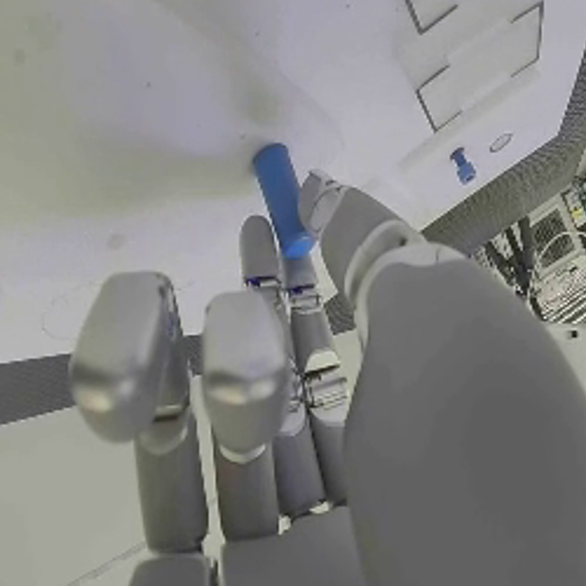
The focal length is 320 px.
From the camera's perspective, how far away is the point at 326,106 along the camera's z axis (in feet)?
0.429

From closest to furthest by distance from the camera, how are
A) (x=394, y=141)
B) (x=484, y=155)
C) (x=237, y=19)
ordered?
(x=237, y=19), (x=394, y=141), (x=484, y=155)

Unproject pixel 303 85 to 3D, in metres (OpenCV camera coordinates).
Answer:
(0.001, -0.065, 0.117)

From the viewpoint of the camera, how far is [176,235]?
170mm

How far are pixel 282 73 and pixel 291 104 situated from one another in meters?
0.015

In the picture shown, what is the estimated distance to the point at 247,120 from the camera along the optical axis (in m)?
0.123

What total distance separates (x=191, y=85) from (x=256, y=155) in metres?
0.045

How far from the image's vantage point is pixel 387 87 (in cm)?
13.1

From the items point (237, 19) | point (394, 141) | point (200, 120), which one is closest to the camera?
point (237, 19)

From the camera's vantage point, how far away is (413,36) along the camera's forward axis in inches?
4.13

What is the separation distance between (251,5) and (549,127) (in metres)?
0.284

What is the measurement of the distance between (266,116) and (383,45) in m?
0.052

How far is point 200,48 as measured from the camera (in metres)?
0.091

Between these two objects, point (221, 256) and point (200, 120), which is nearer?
point (200, 120)

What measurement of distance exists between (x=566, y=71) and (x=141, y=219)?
0.276 metres

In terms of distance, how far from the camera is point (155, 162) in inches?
4.84

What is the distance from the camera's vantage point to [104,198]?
0.125 meters

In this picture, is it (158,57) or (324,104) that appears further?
(324,104)

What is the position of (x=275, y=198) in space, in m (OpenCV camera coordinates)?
(-0.008, -0.031, 0.130)

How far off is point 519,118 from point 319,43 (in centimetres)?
18.1

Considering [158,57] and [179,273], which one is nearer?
[158,57]

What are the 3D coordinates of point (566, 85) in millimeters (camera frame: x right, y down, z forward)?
(199, -137, 161)

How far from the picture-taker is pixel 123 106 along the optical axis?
96 millimetres
